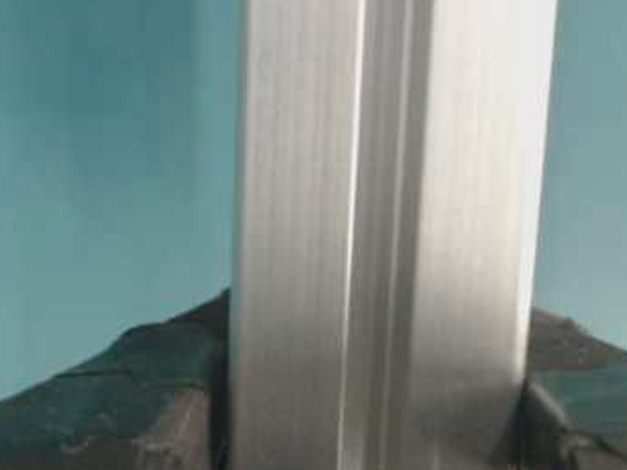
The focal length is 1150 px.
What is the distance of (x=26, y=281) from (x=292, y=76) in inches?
8.18

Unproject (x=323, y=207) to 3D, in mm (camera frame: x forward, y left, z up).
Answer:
(110, -1, 3)

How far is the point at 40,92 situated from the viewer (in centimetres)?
29.3

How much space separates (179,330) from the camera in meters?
0.125

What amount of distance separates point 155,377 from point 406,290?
0.025 m

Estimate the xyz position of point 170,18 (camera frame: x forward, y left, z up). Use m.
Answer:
(0.288, 0.036, 0.054)

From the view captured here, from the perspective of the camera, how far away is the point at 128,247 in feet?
0.977

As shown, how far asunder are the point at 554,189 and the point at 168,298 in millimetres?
103

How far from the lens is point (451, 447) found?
0.369 feet

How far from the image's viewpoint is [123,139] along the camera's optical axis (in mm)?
293

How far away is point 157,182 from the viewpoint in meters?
0.295

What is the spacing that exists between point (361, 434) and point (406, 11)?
0.139 feet

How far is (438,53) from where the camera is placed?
107 millimetres

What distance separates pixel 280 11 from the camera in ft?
0.351

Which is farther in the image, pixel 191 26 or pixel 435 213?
pixel 191 26
